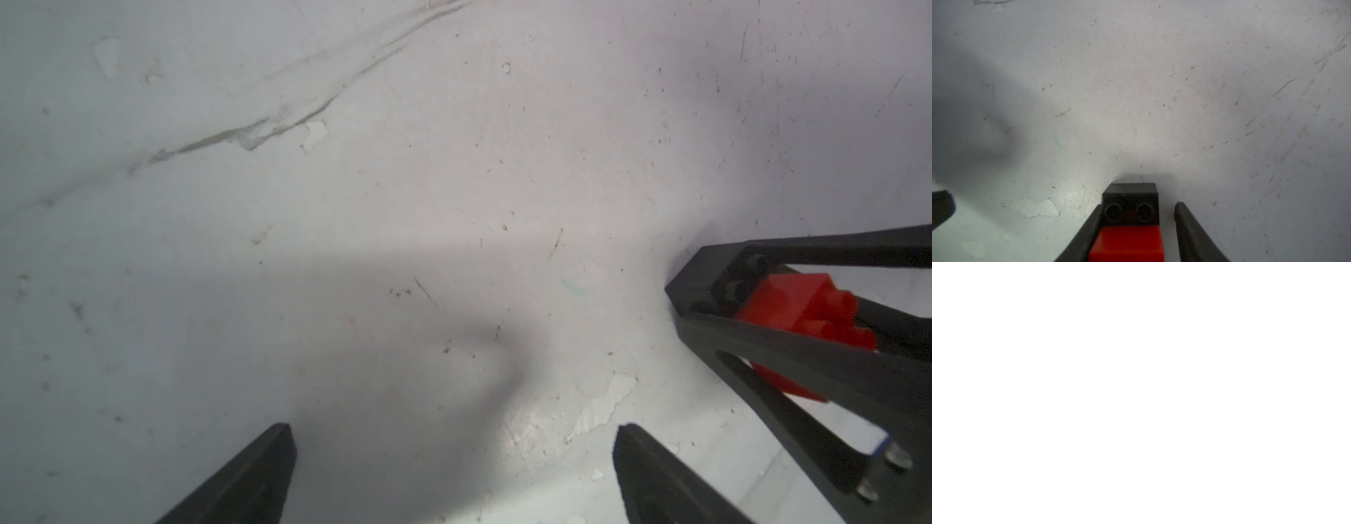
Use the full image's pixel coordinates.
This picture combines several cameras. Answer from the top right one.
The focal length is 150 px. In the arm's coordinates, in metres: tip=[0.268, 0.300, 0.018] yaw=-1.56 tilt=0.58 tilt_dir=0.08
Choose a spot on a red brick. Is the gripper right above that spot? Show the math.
Red brick: at (1127, 243)
Where the gripper would land: (1139, 212)
Error right in the picture ≈ -0.005 m
Error up in the picture ≈ -0.001 m
Picture right, in the arm's axes = (cos(yaw), sin(yaw)) = (cos(-1.56), sin(-1.56)) = (0.011, -1.000)
Picture up, in the arm's axes = (-sin(yaw), cos(yaw)) = (1.000, 0.011)
Move = error right × picture right + error up × picture up = -0.005 × (0.011, -1.000) + (-0.001) × (1.000, 0.011) = (-0.001, 0.005) m
New position = tip + move = (0.268, 0.300) + (-0.001, 0.005) = (0.267, 0.305) m
Distance to move = √((-0.001)² + 0.005²) = 0.005 m
Lined up (within 0.02 m)? 0.005 < 0.02, so yes
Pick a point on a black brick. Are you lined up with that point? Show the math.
Black brick: at (1131, 204)
Where the gripper would land: (1139, 212)
Error right in the picture ≈ -0.004 m
Error up in the picture ≈ 0.011 m
Picture right, in the arm's axes = (cos(yaw), sin(yaw)) = (cos(-1.56), sin(-1.56)) = (0.011, -1.000)
Picture up, in the arm's axes = (-sin(yaw), cos(yaw)) = (1.000, 0.011)
Move = error right × picture right + error up × picture up = -0.004 × (0.011, -1.000) + 0.011 × (1.000, 0.011) = (0.011, 0.004) m
New position = tip + move = (0.268, 0.300) + (0.011, 0.004) = (0.279, 0.304) m
Distance to move = √(0.011² + 0.004²) = 0.012 m
Lined up (within 0.02 m)? 0.012 < 0.02, so yes
